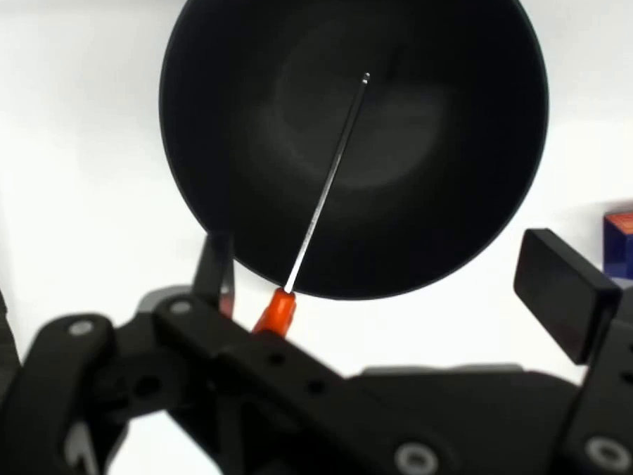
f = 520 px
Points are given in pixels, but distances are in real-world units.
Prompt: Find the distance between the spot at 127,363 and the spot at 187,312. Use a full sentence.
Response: The Euclidean distance from the spot at 127,363 to the spot at 187,312 measures 0.015m.

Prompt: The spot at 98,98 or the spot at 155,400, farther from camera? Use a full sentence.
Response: Between the spot at 98,98 and the spot at 155,400, the one lying at greater depth is the spot at 98,98.

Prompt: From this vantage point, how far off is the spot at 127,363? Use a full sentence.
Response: From the viewpoint of this photo, the spot at 127,363 is 0.099m away.

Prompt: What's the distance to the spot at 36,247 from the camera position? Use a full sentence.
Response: The range from the camera to the spot at 36,247 is 0.363m.

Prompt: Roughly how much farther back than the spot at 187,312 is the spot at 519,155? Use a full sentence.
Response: Along the depth axis, the spot at 519,155 lies beyond the spot at 187,312 by 0.144m.

